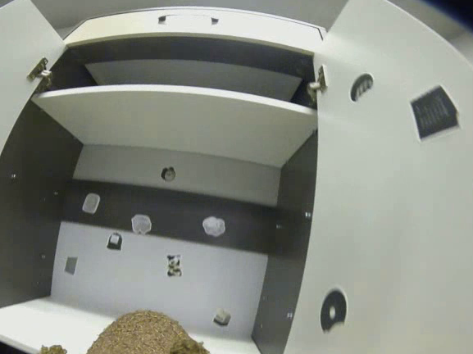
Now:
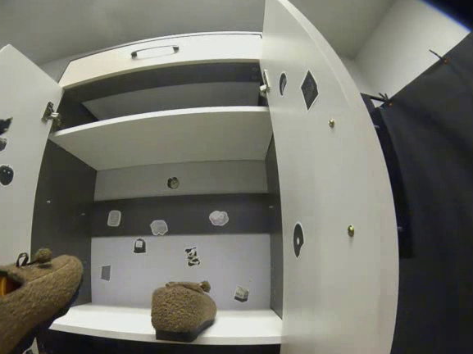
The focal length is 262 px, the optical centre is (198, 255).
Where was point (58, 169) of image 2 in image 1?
[34, 136]
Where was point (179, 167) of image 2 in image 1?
[179, 157]
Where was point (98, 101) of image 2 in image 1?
[104, 64]
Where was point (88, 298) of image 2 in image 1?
[47, 292]
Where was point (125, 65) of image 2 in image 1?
[148, 28]
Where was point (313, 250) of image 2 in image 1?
[360, 338]
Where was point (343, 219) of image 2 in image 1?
[437, 334]
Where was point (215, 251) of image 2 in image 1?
[201, 264]
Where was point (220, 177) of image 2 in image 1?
[225, 177]
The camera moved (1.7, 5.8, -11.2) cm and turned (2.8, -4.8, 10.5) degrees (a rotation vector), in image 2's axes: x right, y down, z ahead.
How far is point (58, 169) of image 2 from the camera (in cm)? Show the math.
Same point in image 1: (34, 136)
Lens distortion: too large to triangulate
Estimated depth ≈ 54.0 cm
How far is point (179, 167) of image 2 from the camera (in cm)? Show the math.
Same point in image 1: (179, 157)
Lens distortion: too large to triangulate
Estimated depth ≈ 71.8 cm
